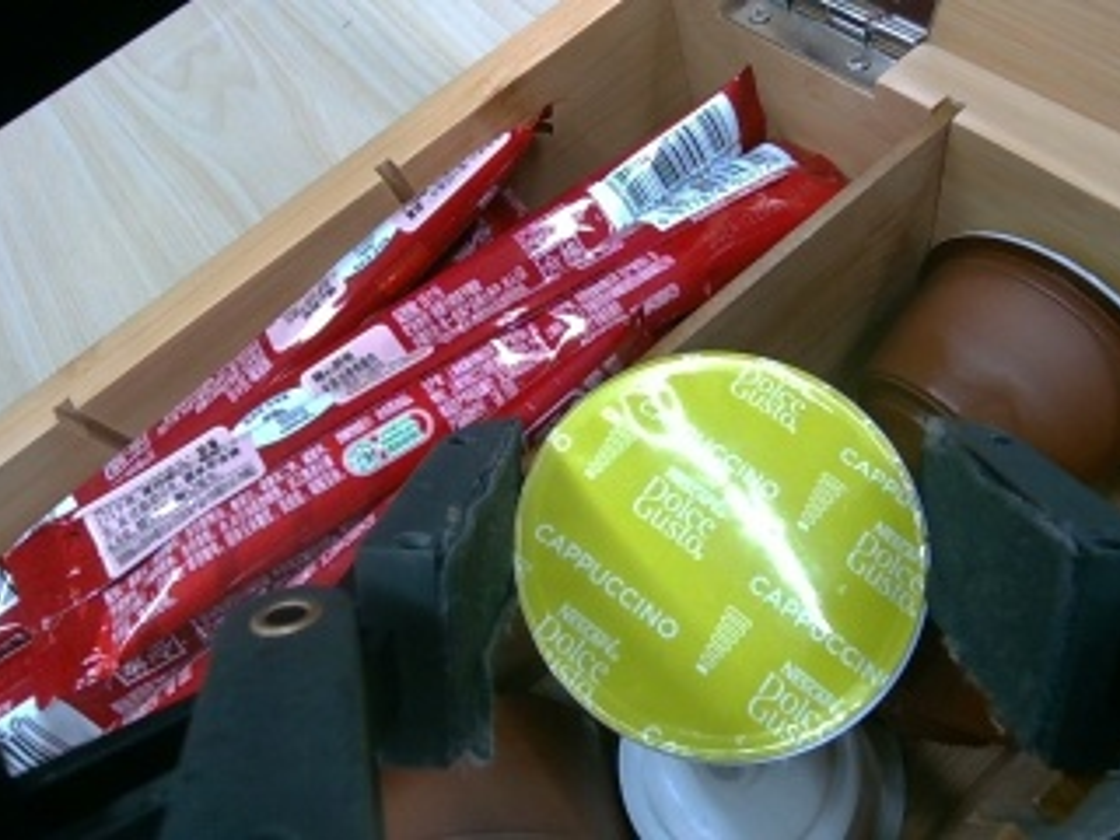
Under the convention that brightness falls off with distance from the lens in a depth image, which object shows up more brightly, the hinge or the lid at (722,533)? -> the lid
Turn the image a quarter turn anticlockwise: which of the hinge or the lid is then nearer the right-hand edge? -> the lid
